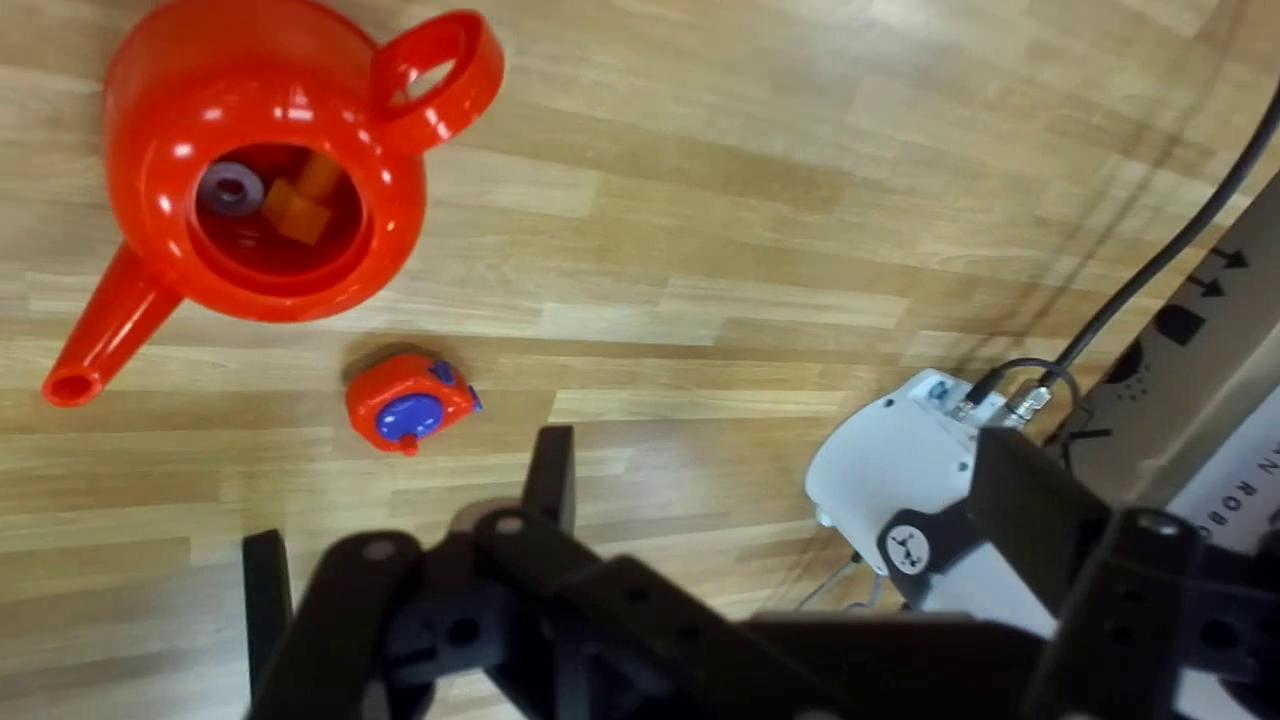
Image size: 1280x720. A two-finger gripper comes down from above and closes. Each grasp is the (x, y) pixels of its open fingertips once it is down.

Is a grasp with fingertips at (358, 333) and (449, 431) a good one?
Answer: Yes

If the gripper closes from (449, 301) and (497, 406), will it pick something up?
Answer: No

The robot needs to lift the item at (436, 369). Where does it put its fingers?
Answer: [[329, 415], [483, 363]]

